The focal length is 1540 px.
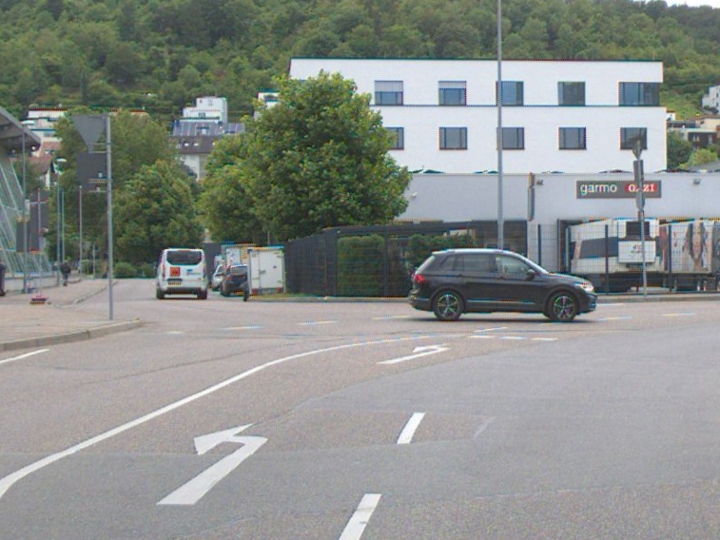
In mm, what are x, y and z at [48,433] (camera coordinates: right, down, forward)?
(-2816, 1419, 14331)

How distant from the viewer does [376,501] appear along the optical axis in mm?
10165

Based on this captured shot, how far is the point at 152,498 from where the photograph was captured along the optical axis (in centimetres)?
1024

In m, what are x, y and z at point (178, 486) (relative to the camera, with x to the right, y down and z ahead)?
(-1.25, 1.43, 10.85)

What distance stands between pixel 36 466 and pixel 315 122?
2036 inches

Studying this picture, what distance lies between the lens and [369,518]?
30.9 ft

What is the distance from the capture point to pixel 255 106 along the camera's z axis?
63968 mm

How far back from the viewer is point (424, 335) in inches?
1251

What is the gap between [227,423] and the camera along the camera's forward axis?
1495 cm

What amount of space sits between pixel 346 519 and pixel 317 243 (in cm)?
4425

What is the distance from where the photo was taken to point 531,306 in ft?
117

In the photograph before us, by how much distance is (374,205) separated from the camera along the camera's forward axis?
62.7m

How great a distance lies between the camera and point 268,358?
80.5ft

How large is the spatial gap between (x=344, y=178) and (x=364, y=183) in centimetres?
87

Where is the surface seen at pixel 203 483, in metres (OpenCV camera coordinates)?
(-1.08, 1.42, 10.87)
